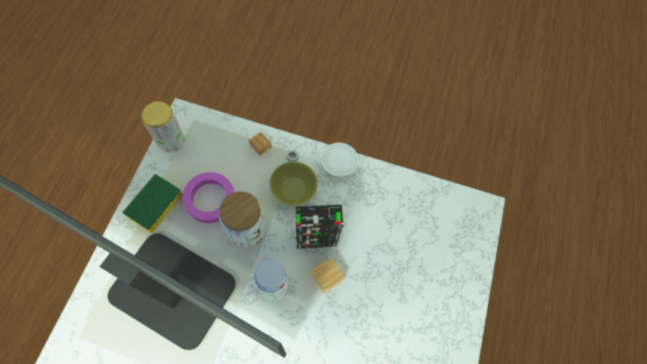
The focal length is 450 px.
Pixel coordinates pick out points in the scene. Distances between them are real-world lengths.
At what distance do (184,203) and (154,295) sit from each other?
9.98 inches

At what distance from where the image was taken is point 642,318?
165.7cm

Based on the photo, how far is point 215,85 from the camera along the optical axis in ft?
6.367

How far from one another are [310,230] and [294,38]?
1408 millimetres

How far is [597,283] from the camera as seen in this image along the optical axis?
1.699 meters

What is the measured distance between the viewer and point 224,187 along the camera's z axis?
3.313 ft

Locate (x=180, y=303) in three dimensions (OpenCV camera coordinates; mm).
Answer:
(-291, 247, 922)

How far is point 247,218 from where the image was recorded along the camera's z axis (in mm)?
878

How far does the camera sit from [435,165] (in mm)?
1851

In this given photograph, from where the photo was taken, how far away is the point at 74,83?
1905mm

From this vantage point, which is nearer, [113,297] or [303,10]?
[113,297]

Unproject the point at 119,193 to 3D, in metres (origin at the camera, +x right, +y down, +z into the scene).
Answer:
(-0.776, 0.043, 1.730)

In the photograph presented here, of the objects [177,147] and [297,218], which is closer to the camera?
[297,218]

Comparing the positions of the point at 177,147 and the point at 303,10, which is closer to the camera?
the point at 177,147

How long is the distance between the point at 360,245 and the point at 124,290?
50.0 cm

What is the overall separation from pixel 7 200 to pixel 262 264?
136.8 cm

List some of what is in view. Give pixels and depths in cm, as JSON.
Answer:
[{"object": "jar", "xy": [271, 280], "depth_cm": 83.0}, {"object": "cube", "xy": [327, 275], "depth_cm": 92.3}, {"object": "box", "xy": [318, 226], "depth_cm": 84.6}]

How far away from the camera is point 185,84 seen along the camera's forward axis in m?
1.934
